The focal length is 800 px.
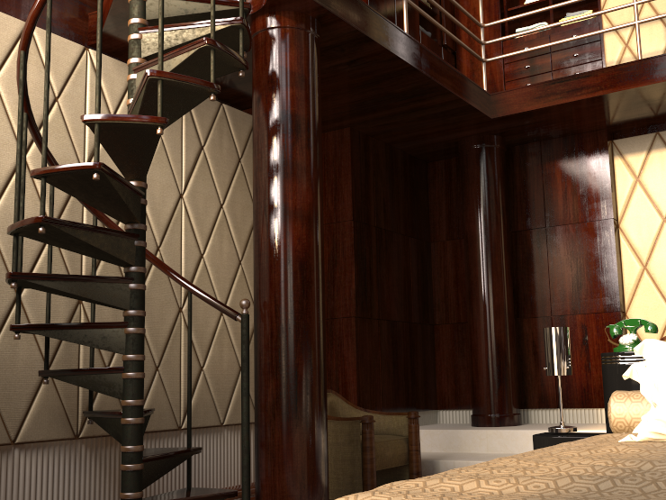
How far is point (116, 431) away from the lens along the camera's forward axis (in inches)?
121

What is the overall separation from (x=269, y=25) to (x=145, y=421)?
5.78 ft

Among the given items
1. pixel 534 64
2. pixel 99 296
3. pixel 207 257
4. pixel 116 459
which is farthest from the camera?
pixel 534 64

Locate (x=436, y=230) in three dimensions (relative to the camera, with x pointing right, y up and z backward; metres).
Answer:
(0.76, 0.15, -5.87)

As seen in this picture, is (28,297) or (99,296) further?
(28,297)

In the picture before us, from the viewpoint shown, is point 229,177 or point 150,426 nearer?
point 150,426

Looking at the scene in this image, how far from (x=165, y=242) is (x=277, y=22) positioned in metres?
1.23

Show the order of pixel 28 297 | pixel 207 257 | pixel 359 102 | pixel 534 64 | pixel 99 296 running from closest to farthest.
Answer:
1. pixel 99 296
2. pixel 28 297
3. pixel 207 257
4. pixel 359 102
5. pixel 534 64

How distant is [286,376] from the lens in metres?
3.29

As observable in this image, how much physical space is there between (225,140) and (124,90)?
2.34 ft

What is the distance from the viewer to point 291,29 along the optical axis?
139 inches

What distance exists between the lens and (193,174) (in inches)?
167

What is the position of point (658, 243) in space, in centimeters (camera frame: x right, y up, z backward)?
(209, 4, -503)

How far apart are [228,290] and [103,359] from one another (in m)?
0.89

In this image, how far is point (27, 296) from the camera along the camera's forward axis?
3.35 meters

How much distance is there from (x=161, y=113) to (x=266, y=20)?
0.97m

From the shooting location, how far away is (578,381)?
202 inches

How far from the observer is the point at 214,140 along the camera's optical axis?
4.41m

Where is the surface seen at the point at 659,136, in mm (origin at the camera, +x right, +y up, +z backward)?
(2132, 742, -5123)

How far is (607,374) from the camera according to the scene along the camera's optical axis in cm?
299

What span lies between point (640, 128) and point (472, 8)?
5.48 feet

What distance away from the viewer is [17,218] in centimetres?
293

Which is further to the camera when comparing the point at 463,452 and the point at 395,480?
the point at 463,452
